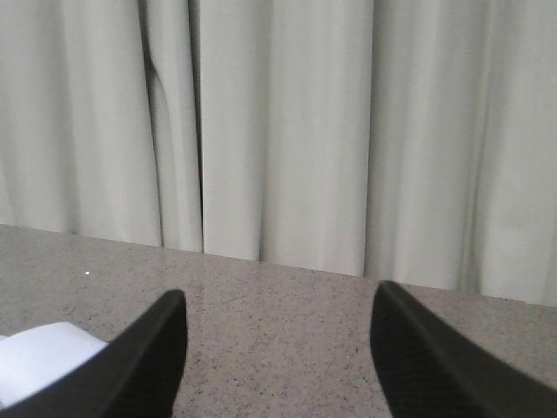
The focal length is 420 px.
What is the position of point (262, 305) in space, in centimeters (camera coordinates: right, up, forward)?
(-2.5, -13.7, 55.6)

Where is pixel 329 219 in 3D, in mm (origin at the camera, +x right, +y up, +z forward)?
(72, -29, 644)

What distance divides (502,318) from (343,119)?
0.336 meters

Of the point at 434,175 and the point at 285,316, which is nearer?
the point at 285,316

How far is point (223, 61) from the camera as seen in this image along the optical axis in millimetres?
615

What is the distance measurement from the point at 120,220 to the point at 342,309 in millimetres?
413

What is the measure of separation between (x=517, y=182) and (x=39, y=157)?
74.6 cm

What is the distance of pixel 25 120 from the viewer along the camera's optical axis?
0.710 metres

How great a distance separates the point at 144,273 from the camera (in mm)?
625

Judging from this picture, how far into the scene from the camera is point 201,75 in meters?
0.632

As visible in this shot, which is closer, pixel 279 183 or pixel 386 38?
pixel 386 38

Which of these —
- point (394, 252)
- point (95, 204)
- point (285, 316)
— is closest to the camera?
point (285, 316)

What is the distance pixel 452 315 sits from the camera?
1.826 feet

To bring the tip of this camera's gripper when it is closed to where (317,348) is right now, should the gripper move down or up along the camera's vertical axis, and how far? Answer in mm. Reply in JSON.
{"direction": "down", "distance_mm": 133}

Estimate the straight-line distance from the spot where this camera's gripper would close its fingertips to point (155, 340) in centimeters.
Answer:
4.1

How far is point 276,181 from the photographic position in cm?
68.2

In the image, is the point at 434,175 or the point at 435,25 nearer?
the point at 435,25

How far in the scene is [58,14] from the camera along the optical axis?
0.688 m

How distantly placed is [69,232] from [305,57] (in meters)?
0.513

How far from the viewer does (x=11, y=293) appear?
1.808 ft

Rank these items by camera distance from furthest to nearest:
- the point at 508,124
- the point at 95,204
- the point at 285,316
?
the point at 95,204
the point at 508,124
the point at 285,316

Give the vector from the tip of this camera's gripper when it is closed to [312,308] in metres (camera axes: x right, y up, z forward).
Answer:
(0.038, -0.109, 0.436)

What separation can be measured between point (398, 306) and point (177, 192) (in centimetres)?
63.4

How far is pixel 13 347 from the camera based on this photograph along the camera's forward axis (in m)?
0.288

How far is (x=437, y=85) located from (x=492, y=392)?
0.562 meters

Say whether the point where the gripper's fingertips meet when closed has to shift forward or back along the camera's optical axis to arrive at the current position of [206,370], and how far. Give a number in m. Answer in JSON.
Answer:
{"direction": "forward", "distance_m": 0.311}

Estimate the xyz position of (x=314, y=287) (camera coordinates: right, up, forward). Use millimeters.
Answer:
(47, -126, 608)
